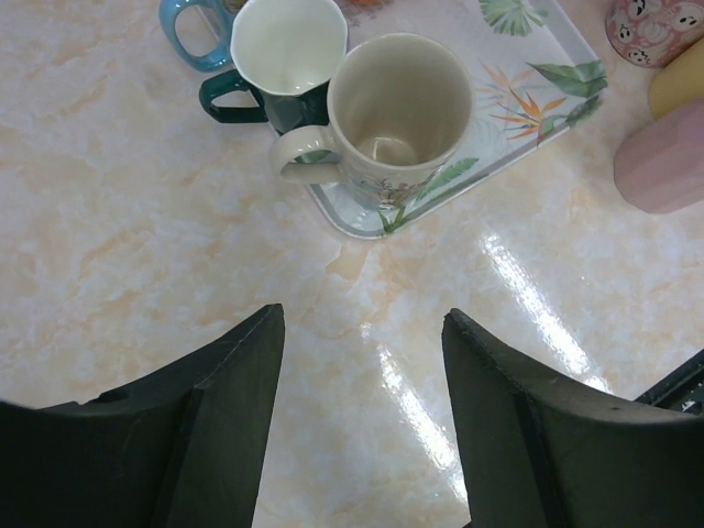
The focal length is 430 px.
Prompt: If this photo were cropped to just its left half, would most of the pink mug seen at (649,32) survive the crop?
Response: No

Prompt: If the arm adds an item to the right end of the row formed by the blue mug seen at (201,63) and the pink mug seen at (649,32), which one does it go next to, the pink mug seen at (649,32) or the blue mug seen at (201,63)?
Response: The pink mug

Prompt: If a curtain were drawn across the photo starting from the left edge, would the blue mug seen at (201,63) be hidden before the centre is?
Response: Yes

